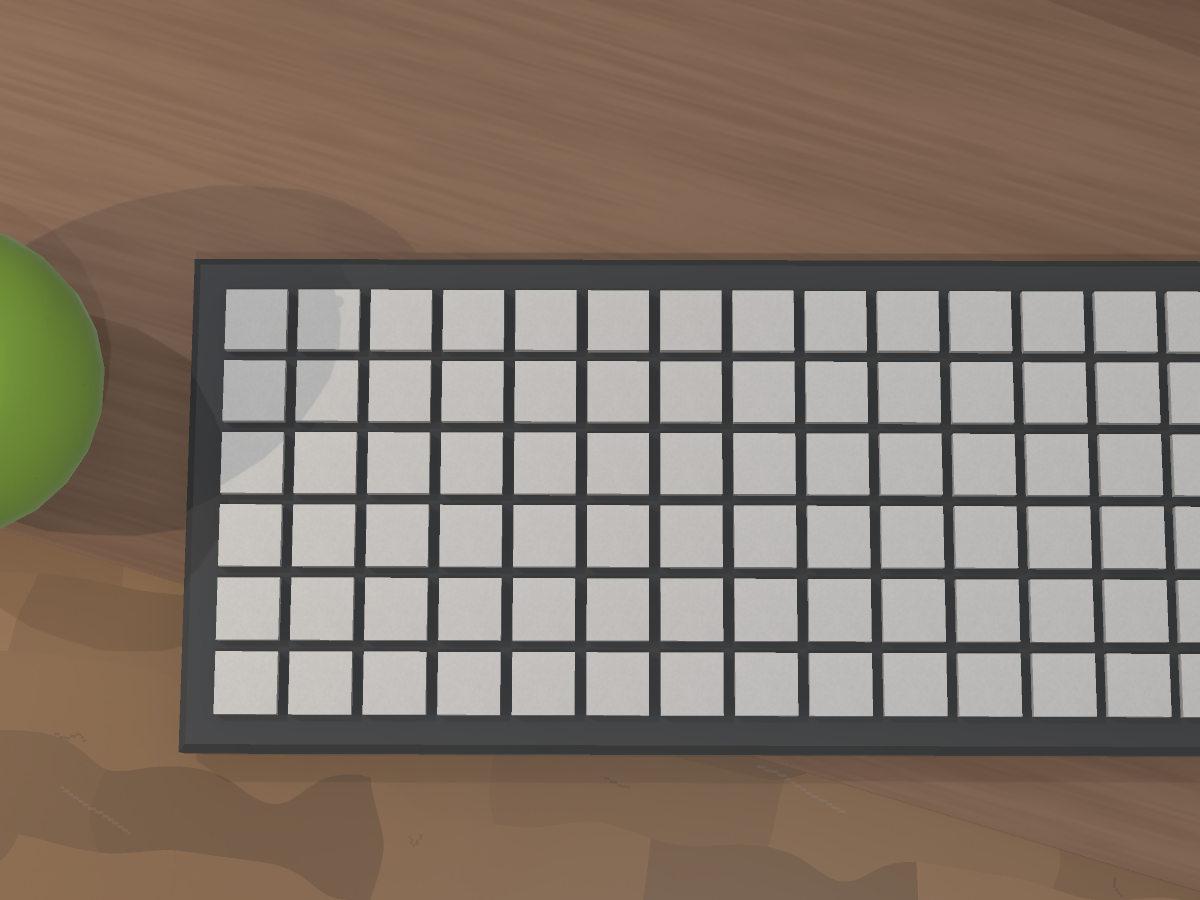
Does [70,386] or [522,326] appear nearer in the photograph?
[70,386]

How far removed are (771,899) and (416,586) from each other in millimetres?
123

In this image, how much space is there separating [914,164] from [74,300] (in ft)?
0.745

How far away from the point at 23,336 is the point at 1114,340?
10.93 inches

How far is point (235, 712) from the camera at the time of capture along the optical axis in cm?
58.6

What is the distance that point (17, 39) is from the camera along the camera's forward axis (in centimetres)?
63.4

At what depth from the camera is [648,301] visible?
23.77 inches

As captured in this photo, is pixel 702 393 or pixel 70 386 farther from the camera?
pixel 702 393

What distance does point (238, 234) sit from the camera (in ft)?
2.049

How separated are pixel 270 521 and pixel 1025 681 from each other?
19.9 cm

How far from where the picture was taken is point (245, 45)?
63.3 cm

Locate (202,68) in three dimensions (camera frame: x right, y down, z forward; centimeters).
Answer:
(-10.9, -10.5, 63.2)

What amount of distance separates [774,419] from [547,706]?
0.095m

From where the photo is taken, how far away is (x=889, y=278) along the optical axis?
0.608m

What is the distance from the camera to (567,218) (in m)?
0.625

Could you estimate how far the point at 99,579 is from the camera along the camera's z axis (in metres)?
0.610

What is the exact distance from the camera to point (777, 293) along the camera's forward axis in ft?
1.982

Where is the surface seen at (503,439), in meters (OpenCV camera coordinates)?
(-0.025, -0.003, 0.601)

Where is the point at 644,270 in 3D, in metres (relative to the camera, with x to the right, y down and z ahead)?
(0.012, -0.047, 0.608)

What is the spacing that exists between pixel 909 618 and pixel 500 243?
149mm
